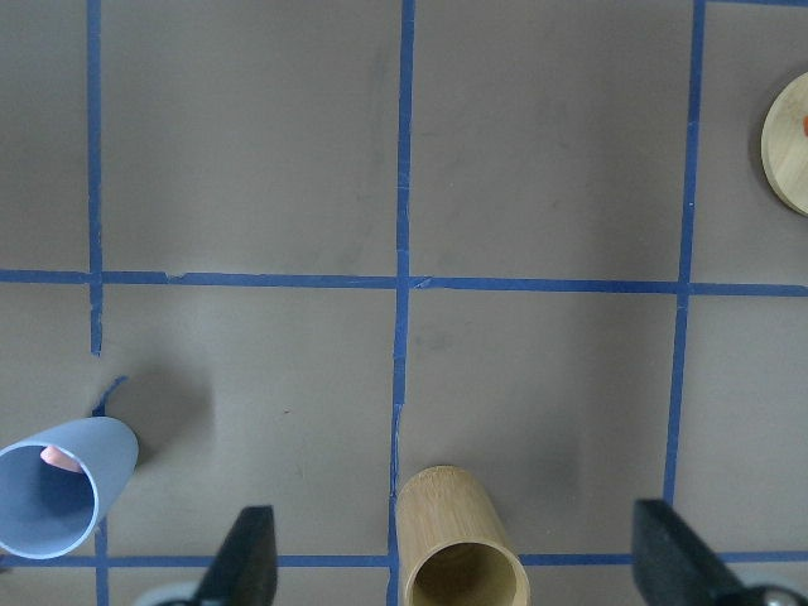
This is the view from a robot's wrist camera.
To line up with the cup located at <57, 496>, the gripper must shift left.
Along the tool axis, the cup located at <57, 496> sits beyond the tool tip by twenty-seven centimetres.
